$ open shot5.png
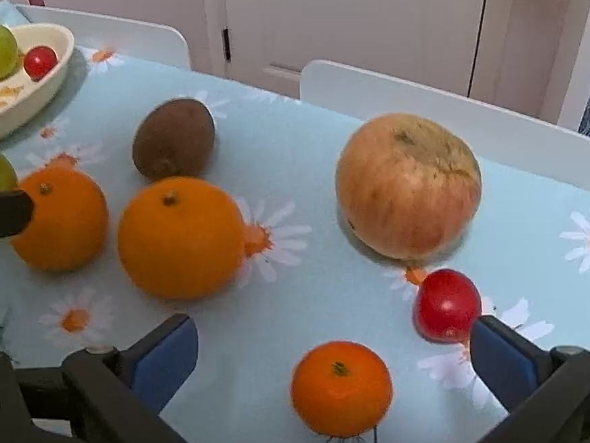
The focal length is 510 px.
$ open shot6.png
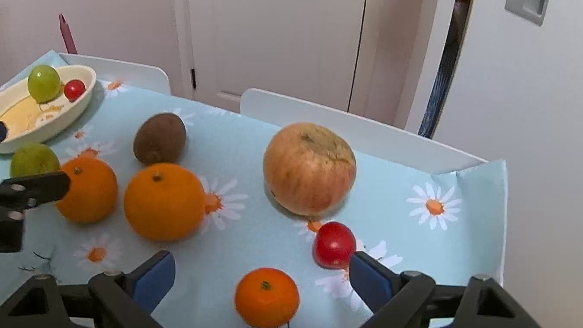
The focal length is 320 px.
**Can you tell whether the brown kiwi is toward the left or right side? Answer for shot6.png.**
left

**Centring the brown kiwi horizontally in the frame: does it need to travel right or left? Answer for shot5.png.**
right

